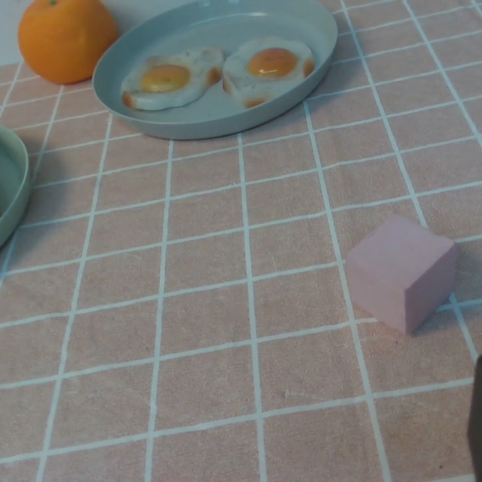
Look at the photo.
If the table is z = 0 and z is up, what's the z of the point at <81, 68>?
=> 1.6 cm
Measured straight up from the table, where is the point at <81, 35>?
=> 4.0 cm
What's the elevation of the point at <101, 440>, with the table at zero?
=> 0.0 cm
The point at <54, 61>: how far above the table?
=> 2.7 cm
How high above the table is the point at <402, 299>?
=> 3.0 cm
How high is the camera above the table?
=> 23.4 cm
